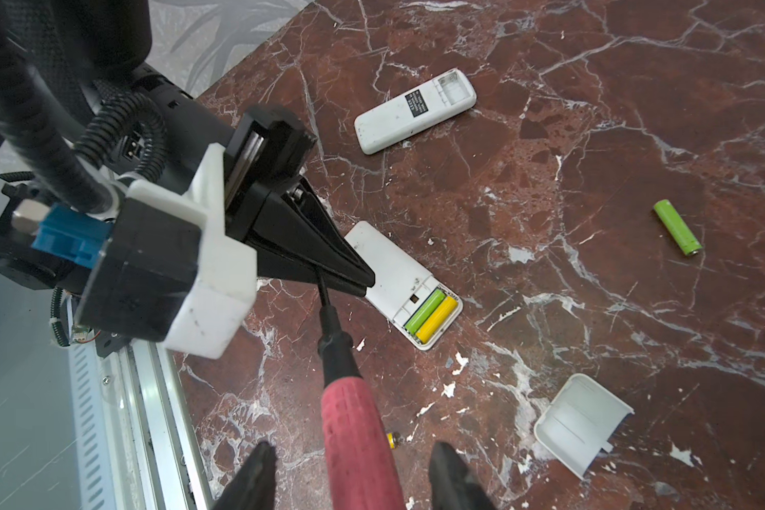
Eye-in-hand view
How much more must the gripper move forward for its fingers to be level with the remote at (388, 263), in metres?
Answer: 0.224
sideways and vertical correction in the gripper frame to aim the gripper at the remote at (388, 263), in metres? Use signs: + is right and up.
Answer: (0.041, -0.061)
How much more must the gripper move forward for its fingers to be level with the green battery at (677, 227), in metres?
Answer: 0.179
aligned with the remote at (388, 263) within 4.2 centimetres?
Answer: no
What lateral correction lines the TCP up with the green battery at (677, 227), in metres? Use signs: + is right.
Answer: 0.251
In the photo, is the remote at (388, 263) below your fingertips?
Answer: no
